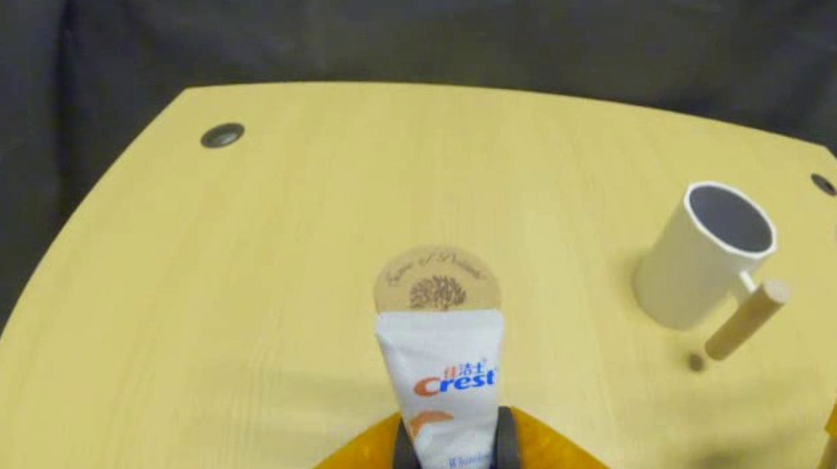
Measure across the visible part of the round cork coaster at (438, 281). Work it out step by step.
Real size: about 8.7 cm
Edges: (376, 279), (493, 277)
Size in the image = sqrt((493 - 376)^2 + (279 - 277)^2) = 117 px
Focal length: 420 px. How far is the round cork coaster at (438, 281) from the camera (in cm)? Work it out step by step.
Depth = focal length * real size / size in the image = 420 * 8.7 / 117 = 31.2 cm
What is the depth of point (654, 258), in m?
0.292
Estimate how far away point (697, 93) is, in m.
0.682
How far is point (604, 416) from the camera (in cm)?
23.5
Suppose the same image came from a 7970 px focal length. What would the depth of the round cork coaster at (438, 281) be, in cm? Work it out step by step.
Depth = focal length * real size / size in the image = 7970 * 8.7 / 117 = 592.6 cm
